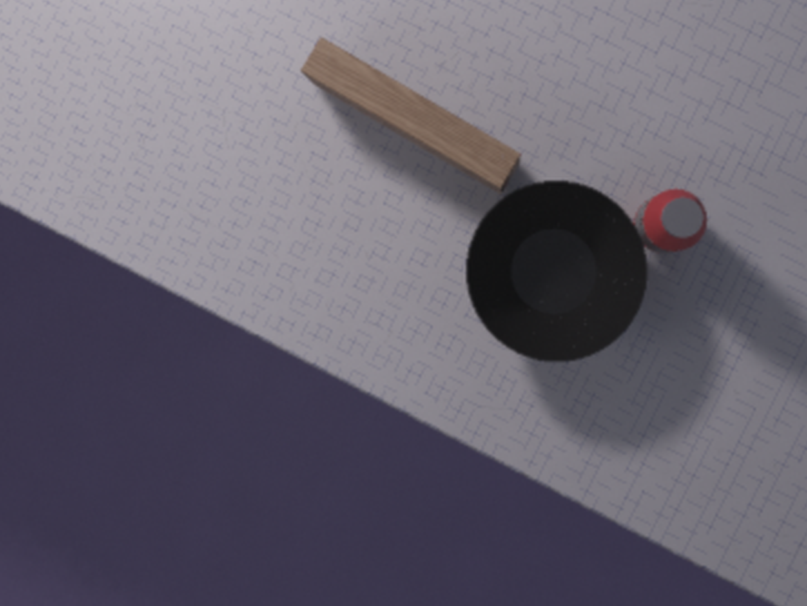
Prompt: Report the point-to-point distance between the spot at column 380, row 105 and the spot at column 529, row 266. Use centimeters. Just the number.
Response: 19

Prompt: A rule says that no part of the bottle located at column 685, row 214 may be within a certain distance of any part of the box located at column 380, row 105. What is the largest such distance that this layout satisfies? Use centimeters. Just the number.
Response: 11

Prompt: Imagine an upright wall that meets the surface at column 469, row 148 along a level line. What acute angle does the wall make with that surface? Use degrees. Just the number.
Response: 90

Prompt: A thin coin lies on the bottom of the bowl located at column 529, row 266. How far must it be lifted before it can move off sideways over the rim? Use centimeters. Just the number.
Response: 7

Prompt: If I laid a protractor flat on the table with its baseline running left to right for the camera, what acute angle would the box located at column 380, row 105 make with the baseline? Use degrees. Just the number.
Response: 31

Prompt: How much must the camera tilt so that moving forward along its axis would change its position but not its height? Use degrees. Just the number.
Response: 86

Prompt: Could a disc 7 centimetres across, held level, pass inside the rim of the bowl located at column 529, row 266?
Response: Yes

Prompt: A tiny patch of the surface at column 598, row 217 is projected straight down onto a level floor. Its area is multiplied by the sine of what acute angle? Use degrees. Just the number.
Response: 29

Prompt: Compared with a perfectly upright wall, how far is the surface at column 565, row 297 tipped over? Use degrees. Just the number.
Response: 89

